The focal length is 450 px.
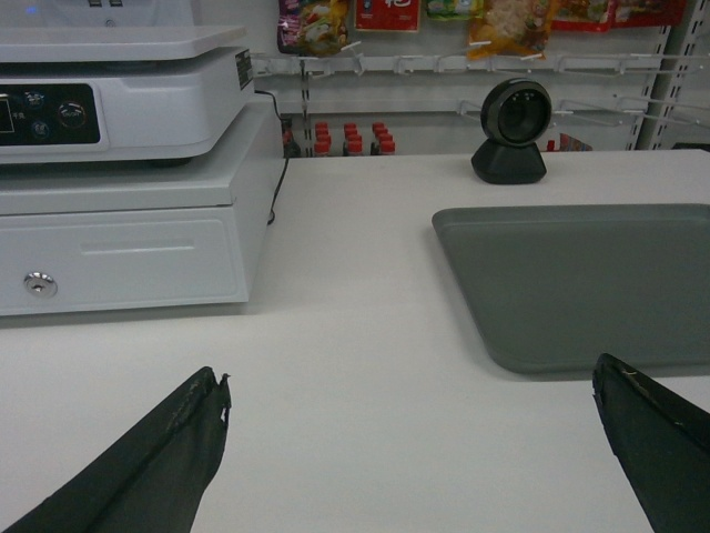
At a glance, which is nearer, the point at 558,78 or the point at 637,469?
the point at 637,469

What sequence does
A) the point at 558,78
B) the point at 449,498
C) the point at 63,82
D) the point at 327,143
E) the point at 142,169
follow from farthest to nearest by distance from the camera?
the point at 558,78
the point at 327,143
the point at 142,169
the point at 63,82
the point at 449,498

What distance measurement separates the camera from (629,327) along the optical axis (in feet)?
1.13

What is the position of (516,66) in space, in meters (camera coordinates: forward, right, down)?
(1.092, 0.376, -0.513)

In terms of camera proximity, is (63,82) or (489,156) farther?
(489,156)

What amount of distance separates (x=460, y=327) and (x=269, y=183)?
284 mm

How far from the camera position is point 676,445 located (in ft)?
0.26

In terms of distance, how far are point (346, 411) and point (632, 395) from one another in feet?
0.69

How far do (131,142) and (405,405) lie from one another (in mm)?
246

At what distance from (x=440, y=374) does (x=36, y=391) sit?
26.8 cm

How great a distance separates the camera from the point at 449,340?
0.34 metres

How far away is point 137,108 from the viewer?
28.7 centimetres

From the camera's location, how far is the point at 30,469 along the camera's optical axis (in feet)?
0.80

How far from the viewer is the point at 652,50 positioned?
3.647ft

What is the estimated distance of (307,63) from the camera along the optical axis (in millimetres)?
1072

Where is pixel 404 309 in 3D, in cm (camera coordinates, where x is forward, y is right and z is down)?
(37.2, 3.4, 2.8)

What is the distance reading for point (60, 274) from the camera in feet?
1.07

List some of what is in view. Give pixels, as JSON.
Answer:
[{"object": "white cash register", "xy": [111, 167]}, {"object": "silver tray", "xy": [577, 278]}]
